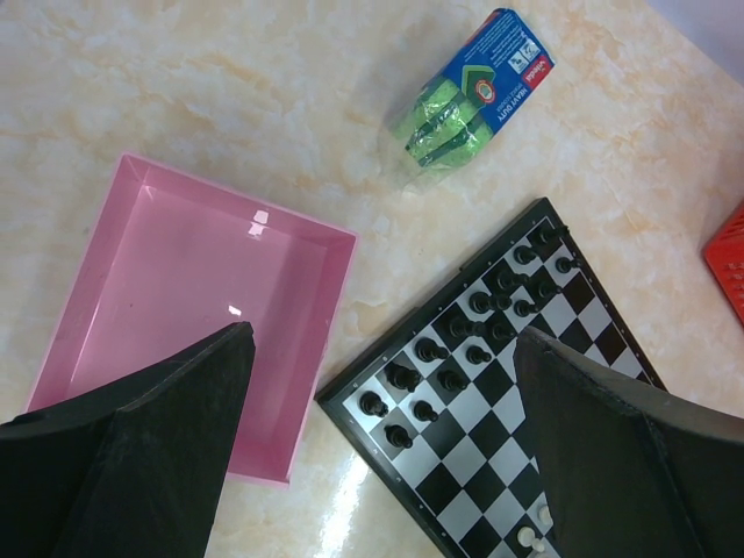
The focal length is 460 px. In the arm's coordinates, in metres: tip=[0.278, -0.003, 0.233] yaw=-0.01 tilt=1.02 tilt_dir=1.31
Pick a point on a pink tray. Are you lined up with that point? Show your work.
Pink tray: at (186, 267)
Going straight down, the gripper lands at: (279, 332)
Gap right in the picture ≈ -0.067 m
Gap up in the picture ≈ 0.045 m
Picture right, in the arm's axes = (cos(yaw), sin(yaw)) = (cos(-0.01), sin(-0.01)) = (1.000, -0.010)
Picture up, in the arm's axes = (-sin(yaw), cos(yaw)) = (0.010, 1.000)
Move = gap right × picture right + gap up × picture up = -0.067 × (1.000, -0.010) + 0.045 × (0.010, 1.000) = (-0.067, 0.046) m
Goal = tip + move = (0.278, -0.003) + (-0.067, 0.046) = (0.211, 0.043) m
Length of the move = √((-0.067)² + 0.046²) = 0.081 m
Lined up (within 0.02 m)? 0.081 ≥ 0.02, so no
